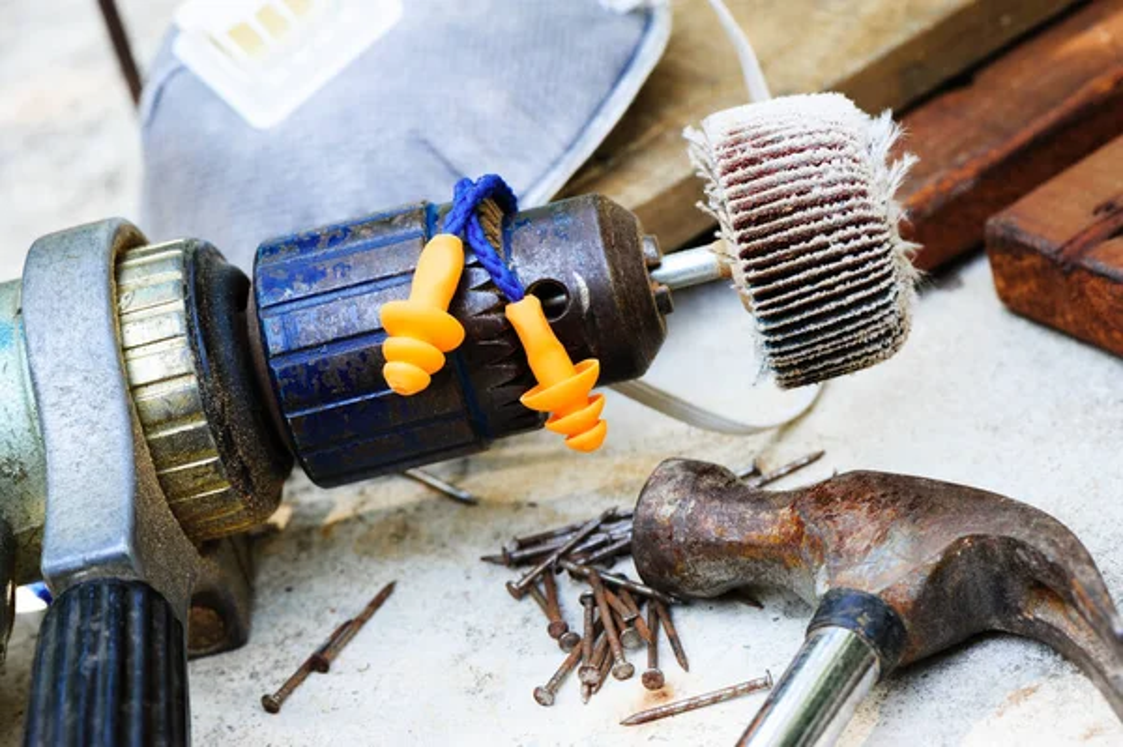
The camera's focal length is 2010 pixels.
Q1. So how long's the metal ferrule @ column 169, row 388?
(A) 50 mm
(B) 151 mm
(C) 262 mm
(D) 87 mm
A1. A

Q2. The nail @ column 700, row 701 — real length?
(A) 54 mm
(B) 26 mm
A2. B

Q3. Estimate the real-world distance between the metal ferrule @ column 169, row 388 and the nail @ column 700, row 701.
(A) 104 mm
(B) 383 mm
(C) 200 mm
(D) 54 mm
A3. A

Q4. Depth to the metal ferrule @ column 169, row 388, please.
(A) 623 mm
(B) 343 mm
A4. B

